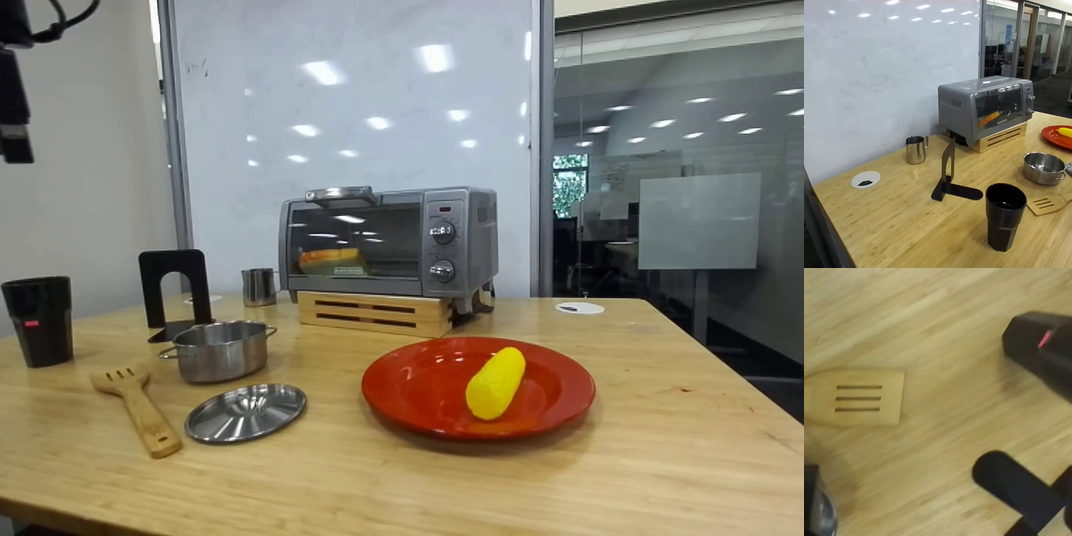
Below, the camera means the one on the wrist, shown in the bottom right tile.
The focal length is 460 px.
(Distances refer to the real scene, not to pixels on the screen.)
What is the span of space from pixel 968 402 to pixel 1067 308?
133 mm

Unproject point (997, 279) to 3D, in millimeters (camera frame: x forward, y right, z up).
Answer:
(449, 53, 114)

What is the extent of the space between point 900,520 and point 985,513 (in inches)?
4.12

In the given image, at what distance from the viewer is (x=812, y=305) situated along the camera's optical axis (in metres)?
0.39

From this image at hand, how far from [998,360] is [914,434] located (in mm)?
113

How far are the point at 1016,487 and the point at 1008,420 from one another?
88mm

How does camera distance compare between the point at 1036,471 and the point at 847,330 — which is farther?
the point at 1036,471

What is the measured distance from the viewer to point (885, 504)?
50.0cm

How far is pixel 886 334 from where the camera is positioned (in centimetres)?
42.7

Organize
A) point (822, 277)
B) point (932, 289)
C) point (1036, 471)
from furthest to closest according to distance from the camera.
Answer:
point (1036, 471) > point (932, 289) > point (822, 277)

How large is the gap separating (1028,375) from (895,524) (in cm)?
21.8

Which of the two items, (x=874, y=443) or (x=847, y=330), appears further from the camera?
(x=874, y=443)

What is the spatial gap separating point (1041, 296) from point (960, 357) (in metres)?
0.10

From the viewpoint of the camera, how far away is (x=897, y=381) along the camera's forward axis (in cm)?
44.2

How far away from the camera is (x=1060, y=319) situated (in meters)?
0.42

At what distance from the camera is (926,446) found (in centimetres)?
49.0

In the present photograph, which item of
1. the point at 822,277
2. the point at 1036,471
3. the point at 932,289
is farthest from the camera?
the point at 1036,471

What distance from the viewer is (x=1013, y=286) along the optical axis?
0.46m

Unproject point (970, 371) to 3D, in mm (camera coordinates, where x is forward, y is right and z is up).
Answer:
(476, 31, 30)

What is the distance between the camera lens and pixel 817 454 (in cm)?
44.6

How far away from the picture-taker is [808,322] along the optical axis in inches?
15.57

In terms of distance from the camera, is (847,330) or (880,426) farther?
(880,426)

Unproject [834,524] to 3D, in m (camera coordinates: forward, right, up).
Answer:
(0.423, -0.098, -0.117)
